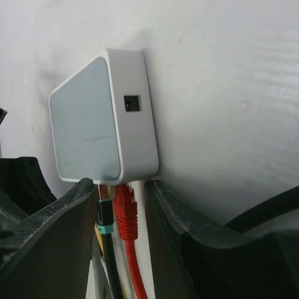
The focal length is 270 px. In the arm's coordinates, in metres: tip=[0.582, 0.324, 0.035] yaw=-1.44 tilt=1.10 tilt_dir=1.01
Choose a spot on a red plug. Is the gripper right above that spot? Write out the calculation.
Red plug: at (126, 208)
Where the gripper would land: (120, 182)
Gap right in the picture: about 0.005 m
Gap up in the picture: about -0.015 m
Picture right, in the arm's axes = (cos(yaw), sin(yaw)) = (cos(-1.44), sin(-1.44)) = (0.130, -0.991)
Picture up, in the arm's axes = (-sin(yaw), cos(yaw)) = (0.991, 0.130)
Move = gap right * picture right + gap up * picture up = 0.005 * (0.130, -0.991) + (-0.015) * (0.991, 0.130) = (-0.014, -0.007) m
New position = tip + move = (0.582, 0.324) + (-0.014, -0.007) = (0.568, 0.317) m
Distance to move = sqrt((-0.014)^2 + (-0.007)^2) = 0.016 m
Lined up (within 0.02 m)? 0.016 < 0.02, so yes
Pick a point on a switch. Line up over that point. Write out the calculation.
Switch: at (104, 119)
Where the gripper would land: (120, 182)
Gap right in the picture: about -0.003 m
Gap up in the picture: about 0.035 m
Picture right, in the arm's axes = (cos(yaw), sin(yaw)) = (cos(-1.44), sin(-1.44)) = (0.130, -0.991)
Picture up, in the arm's axes = (-sin(yaw), cos(yaw)) = (0.991, 0.130)
Move = gap right * picture right + gap up * picture up = -0.003 * (0.130, -0.991) + 0.035 * (0.991, 0.130) = (0.034, 0.008) m
New position = tip + move = (0.582, 0.324) + (0.034, 0.008) = (0.616, 0.332) m
Distance to move = sqrt(0.034^2 + 0.008^2) = 0.035 m
Lined up already (within 0.02 m)? 0.035 >= 0.02, so no
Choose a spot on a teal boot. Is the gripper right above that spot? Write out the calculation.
Teal boot: at (106, 215)
Where the gripper would land: (120, 182)
Gap right in the picture: about -0.017 m
Gap up in the picture: about -0.028 m
Picture right, in the arm's axes = (cos(yaw), sin(yaw)) = (cos(-1.44), sin(-1.44)) = (0.130, -0.991)
Picture up, in the arm's axes = (-sin(yaw), cos(yaw)) = (0.991, 0.130)
Move = gap right * picture right + gap up * picture up = -0.017 * (0.130, -0.991) + (-0.028) * (0.991, 0.130) = (-0.030, 0.013) m
New position = tip + move = (0.582, 0.324) + (-0.030, 0.013) = (0.552, 0.337) m
Distance to move = sqrt((-0.030)^2 + 0.013^2) = 0.033 m
Lined up (within 0.02 m)? 0.033 >= 0.02, so no
